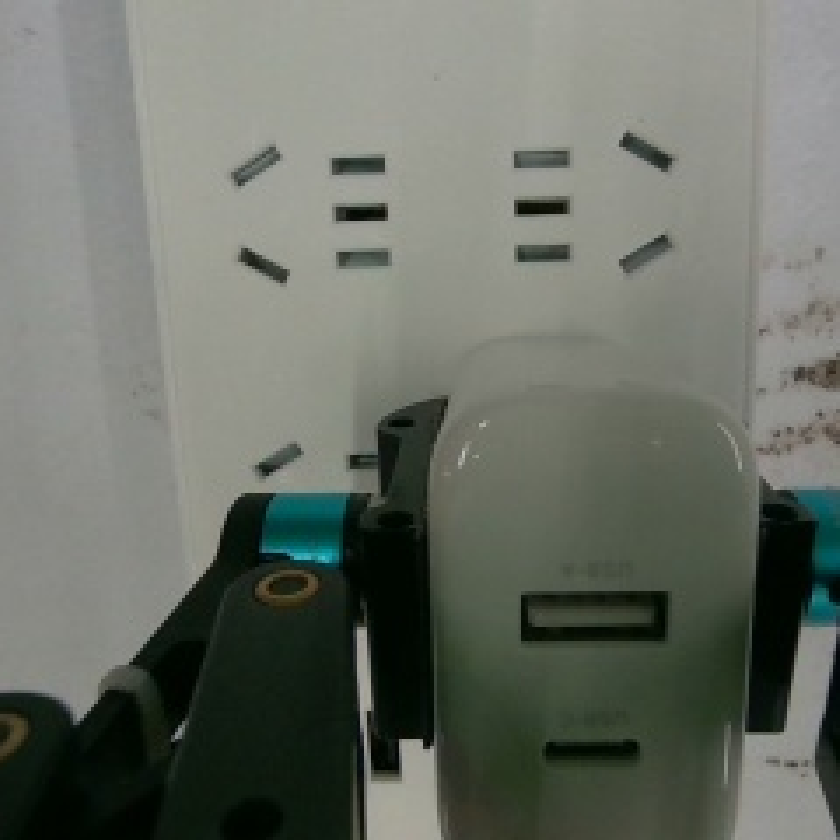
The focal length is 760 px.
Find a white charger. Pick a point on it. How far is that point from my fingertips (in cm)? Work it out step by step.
Where the fingertips would meet: at (535, 463), depth ≈ 11.2 cm
White charger: at (593, 467), depth ≈ 7.0 cm
Forward = object depth - fingertip depth = 7.0 - 11.2 = -4.2 cm
Right of the fingertips ≈ 0.2 cm
Down from the fingertips ≈ -0.2 cm
Total distance = √(forward² + right² + down²) = √((-4.2)² + 0.2² + (-0.2)²) = 4.2 cm
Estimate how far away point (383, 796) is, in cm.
10.3
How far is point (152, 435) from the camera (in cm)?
14.3
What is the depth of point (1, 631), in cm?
15.2
